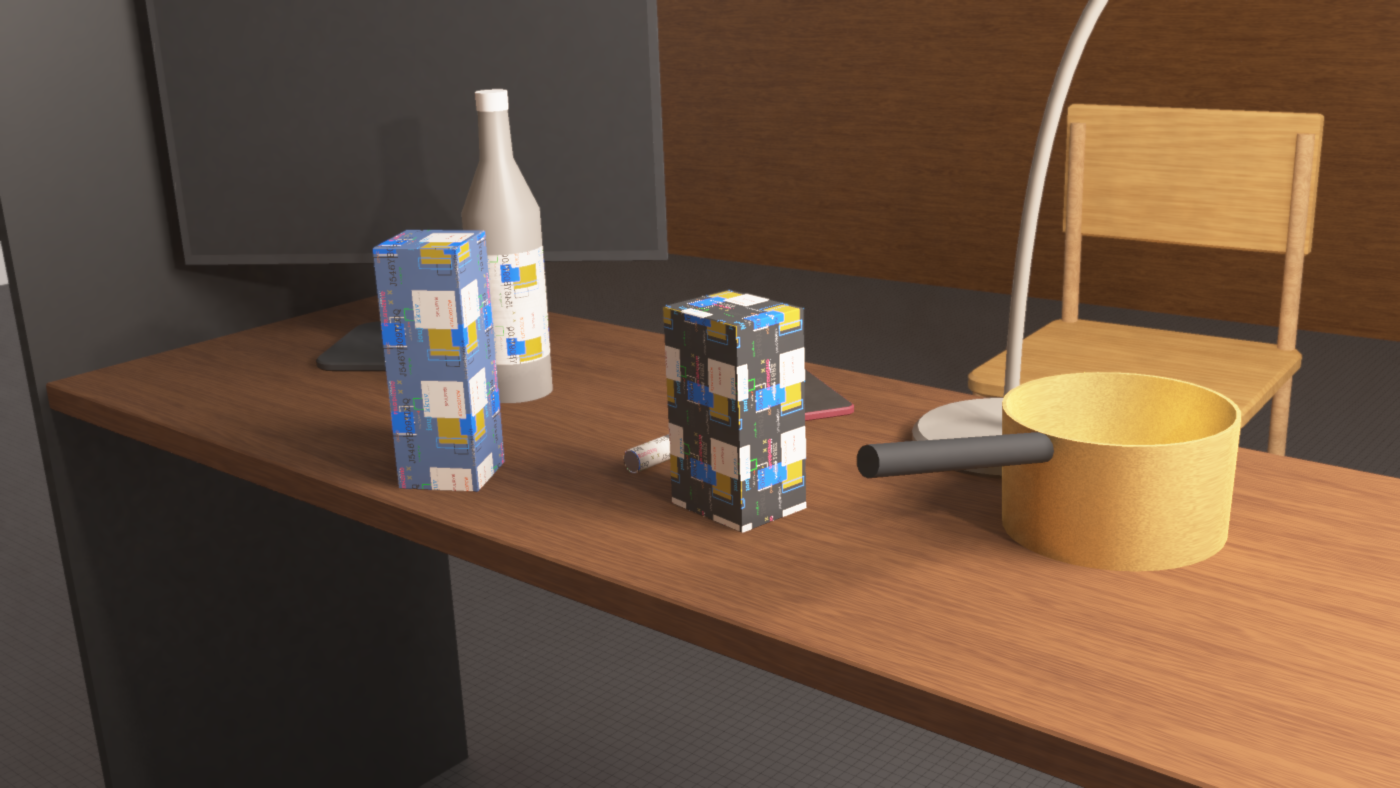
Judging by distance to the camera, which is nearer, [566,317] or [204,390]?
[204,390]

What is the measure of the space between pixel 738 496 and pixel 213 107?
82.1 cm

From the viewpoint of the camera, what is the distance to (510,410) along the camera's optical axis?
1.404 metres

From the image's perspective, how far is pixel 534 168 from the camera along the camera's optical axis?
153.7 centimetres

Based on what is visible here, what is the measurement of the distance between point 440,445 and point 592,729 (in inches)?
44.39

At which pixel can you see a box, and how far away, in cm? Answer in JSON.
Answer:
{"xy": [440, 358], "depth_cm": 117.1}

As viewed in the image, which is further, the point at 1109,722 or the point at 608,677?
the point at 608,677

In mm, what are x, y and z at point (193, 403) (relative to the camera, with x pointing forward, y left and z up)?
(1463, 516, -10)

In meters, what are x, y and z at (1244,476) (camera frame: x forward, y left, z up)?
(1.174, -0.446, -0.068)

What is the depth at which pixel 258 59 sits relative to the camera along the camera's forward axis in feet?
5.032

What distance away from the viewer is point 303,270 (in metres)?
1.778

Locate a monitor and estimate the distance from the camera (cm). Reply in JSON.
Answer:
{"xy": [397, 127], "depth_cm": 154.0}

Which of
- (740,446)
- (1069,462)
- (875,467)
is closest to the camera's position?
(875,467)

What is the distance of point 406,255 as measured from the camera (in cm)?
114.8

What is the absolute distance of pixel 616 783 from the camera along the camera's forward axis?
207.5cm

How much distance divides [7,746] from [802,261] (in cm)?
332.6

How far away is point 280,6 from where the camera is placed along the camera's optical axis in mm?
1513

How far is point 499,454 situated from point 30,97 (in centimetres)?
67.1

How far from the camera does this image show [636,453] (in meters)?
1.223
